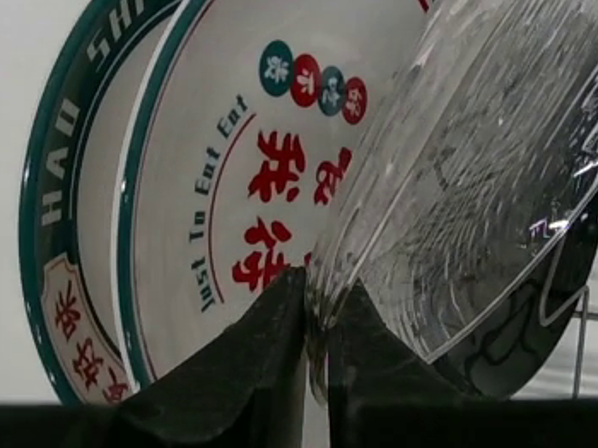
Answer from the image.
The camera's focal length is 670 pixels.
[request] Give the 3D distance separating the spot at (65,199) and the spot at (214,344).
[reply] About 10 cm
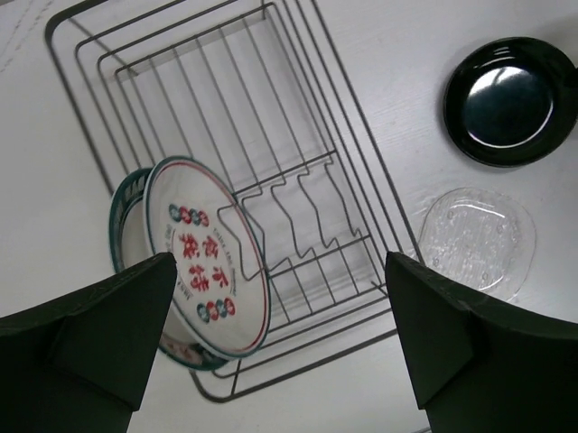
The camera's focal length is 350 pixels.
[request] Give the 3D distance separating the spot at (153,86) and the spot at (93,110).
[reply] About 8 cm
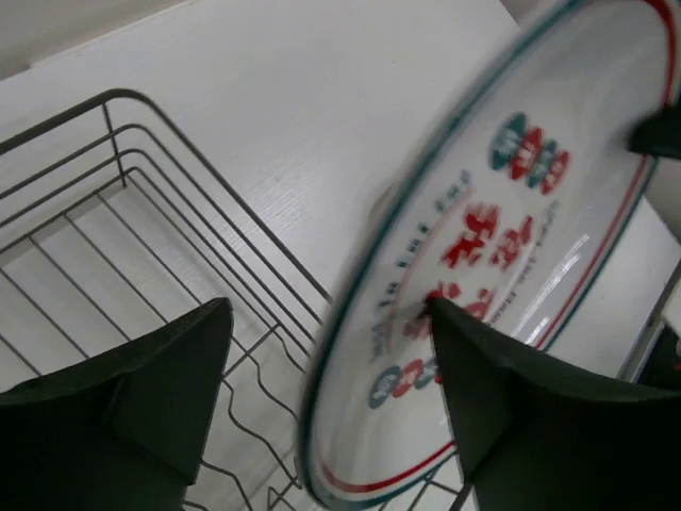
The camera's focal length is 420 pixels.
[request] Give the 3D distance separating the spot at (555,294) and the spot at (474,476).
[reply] About 14 cm
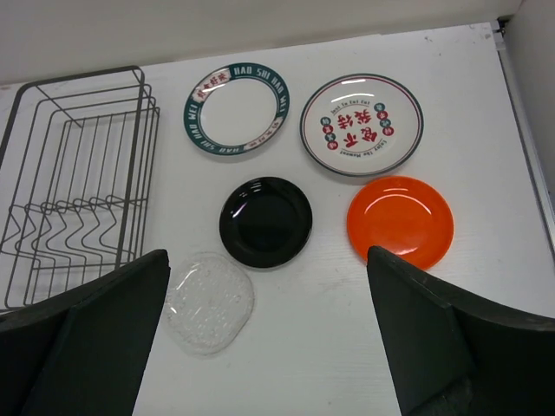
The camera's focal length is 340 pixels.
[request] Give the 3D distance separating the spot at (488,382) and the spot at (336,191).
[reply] About 50 cm
